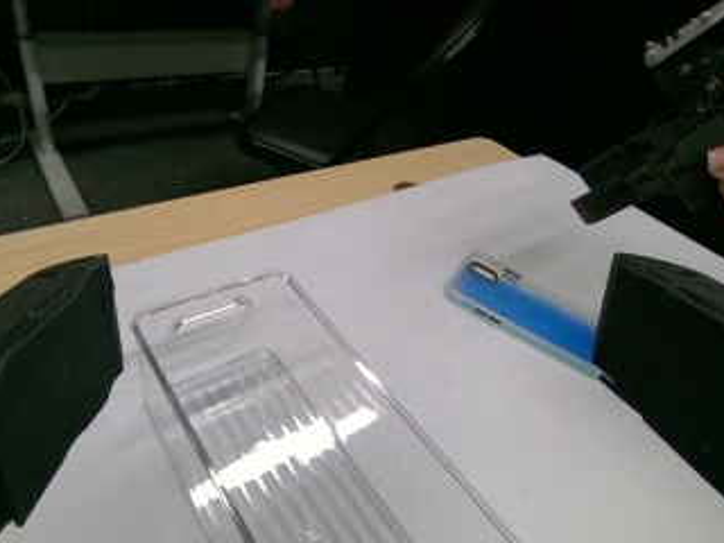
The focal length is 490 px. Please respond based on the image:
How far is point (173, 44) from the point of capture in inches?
59.75

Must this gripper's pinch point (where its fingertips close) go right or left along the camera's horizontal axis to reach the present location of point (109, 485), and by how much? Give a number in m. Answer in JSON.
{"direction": "left", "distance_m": 0.137}

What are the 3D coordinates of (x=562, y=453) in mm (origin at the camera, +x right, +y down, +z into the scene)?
(136, 124, 344)

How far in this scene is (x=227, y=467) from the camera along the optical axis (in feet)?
0.91

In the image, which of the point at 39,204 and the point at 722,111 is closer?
the point at 722,111

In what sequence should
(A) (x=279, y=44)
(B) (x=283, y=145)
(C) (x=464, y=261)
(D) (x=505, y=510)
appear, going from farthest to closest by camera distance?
(A) (x=279, y=44) → (B) (x=283, y=145) → (C) (x=464, y=261) → (D) (x=505, y=510)

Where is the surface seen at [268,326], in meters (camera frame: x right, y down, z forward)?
(-0.071, 0.042, 0.365)

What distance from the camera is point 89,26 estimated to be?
4.819ft

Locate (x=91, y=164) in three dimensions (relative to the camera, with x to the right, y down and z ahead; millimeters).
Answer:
(-867, -345, 1509)

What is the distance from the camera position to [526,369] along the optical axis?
1.298 feet

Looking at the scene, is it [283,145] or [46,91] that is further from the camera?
[46,91]

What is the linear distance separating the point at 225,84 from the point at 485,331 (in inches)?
82.87

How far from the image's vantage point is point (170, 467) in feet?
0.88

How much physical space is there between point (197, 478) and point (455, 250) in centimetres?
32.5

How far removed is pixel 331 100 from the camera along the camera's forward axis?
1273 millimetres

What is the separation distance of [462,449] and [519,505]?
4.5cm

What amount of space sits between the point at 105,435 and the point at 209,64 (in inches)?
64.70

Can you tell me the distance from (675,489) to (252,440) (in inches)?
11.23

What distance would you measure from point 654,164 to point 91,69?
60.76 inches

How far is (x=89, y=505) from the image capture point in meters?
0.24

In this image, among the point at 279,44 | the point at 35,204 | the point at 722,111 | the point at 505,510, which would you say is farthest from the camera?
the point at 279,44

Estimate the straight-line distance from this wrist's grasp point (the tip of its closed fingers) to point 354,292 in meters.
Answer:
0.30

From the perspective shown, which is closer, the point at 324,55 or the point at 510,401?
the point at 510,401

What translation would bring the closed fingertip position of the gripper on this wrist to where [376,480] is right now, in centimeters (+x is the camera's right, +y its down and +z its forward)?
(0.8, 11.8, 18.2)

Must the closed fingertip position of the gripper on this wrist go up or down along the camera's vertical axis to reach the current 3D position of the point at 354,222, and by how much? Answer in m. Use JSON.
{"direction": "up", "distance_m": 0.056}

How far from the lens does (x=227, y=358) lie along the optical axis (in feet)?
1.09

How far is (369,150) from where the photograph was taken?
3.436 feet
